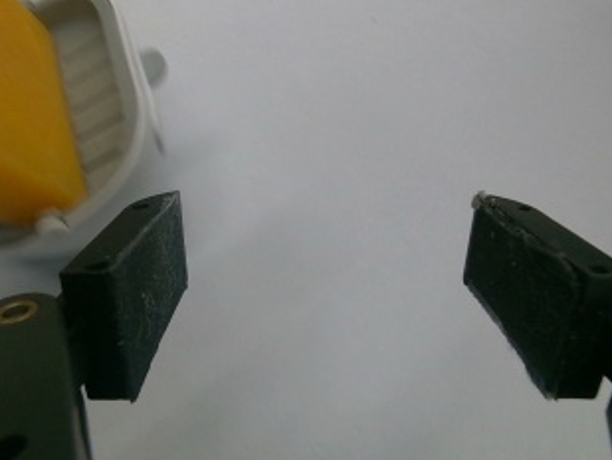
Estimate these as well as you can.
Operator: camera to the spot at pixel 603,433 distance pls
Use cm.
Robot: 19.6 centimetres.
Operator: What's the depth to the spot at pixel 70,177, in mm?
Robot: 163 millimetres.
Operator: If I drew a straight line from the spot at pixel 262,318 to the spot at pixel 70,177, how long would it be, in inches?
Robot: 3.8 inches.
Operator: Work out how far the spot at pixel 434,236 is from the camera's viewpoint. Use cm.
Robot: 23.3 centimetres.
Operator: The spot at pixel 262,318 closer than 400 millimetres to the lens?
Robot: Yes.
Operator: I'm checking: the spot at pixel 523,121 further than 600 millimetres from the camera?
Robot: No.
